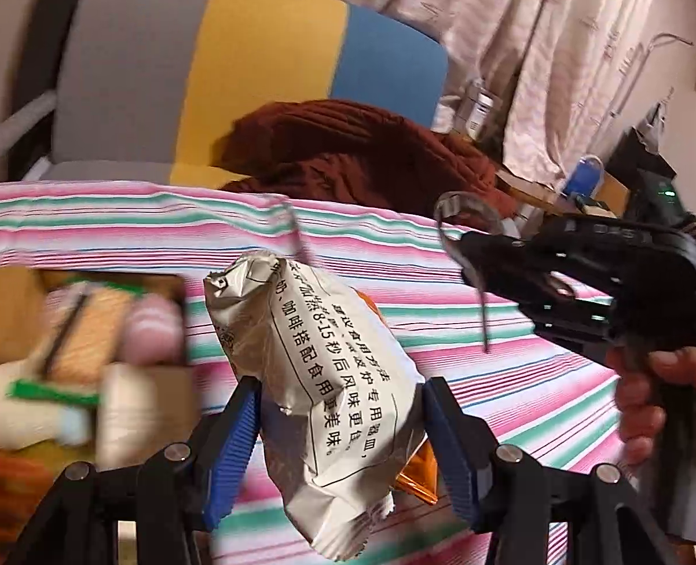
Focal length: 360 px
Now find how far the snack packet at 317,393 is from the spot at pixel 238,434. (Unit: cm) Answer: 2.5
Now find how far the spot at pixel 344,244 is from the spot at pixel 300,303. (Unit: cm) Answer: 33.0
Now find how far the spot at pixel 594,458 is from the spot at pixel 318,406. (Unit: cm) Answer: 39.7
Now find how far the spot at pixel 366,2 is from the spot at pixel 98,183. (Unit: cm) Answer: 100.6
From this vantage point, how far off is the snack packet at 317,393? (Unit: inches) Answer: 3.8
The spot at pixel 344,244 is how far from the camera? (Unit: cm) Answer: 44.0
